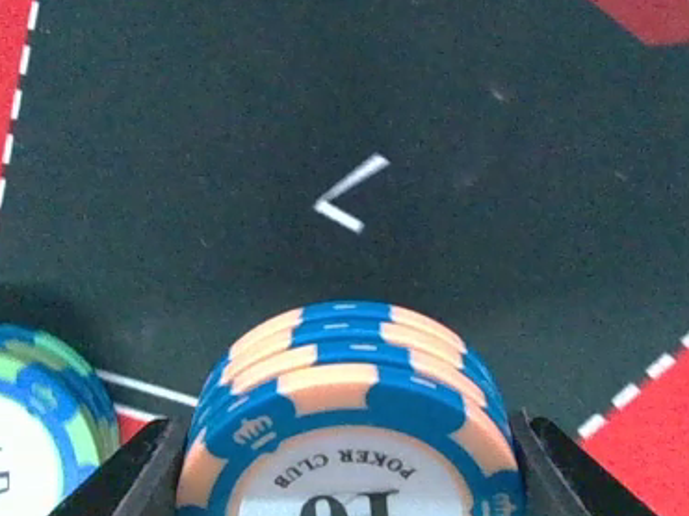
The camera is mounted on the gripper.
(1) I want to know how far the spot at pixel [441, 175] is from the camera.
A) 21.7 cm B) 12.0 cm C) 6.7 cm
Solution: B
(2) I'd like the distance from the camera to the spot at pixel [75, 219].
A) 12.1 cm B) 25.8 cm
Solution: A
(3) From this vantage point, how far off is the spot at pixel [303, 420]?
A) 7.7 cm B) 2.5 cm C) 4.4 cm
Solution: A
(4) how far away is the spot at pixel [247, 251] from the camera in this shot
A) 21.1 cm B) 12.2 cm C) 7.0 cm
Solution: B
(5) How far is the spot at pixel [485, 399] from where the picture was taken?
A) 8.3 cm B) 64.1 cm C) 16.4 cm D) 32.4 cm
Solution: A
